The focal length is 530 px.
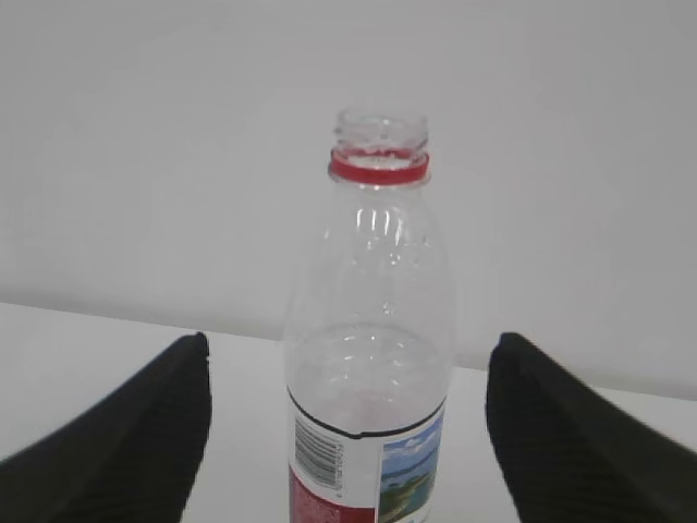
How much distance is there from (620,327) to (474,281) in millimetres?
108

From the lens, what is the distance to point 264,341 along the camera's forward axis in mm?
436

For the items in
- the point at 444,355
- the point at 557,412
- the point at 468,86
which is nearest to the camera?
the point at 557,412

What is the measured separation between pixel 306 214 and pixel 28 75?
0.223 m

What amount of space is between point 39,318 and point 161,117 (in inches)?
8.25

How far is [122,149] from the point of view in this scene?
40.3 centimetres

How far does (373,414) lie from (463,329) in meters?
0.245

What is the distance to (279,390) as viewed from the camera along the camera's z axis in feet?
1.261

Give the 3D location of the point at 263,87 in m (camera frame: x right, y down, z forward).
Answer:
(-0.059, -0.104, 0.360)

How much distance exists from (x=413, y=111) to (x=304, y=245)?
0.431 feet

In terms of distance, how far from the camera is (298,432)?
20.1 centimetres

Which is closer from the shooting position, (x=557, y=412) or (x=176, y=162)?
(x=557, y=412)

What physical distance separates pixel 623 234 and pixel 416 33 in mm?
191

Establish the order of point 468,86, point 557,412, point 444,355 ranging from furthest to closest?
1. point 444,355
2. point 468,86
3. point 557,412

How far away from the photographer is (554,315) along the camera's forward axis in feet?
1.296

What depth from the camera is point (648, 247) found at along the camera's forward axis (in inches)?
14.20

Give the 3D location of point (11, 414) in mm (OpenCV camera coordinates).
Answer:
(-224, 114, 355)

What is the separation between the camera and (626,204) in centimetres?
35.1

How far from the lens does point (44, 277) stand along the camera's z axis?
0.472 m

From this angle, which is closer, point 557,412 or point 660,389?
point 557,412

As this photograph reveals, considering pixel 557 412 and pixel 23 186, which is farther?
pixel 23 186

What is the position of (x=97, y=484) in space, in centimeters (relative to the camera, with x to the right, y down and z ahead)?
(-3.3, 3.1, 7.0)

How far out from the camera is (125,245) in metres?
0.443
